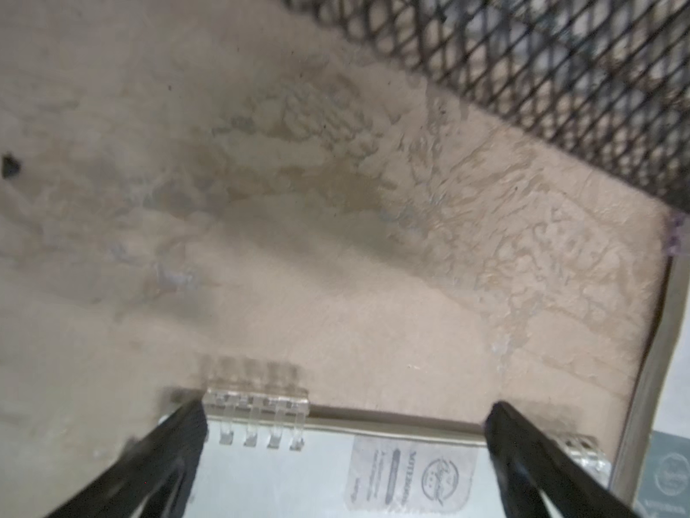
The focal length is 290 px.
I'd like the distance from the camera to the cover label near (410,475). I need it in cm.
around 13 centimetres
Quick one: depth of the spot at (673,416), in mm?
around 149 millimetres
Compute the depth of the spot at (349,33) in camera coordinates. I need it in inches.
around 5 inches
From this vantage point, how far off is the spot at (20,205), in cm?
around 11 centimetres
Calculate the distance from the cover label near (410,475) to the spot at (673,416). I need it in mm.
around 143 millimetres
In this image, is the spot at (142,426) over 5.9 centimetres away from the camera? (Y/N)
Y
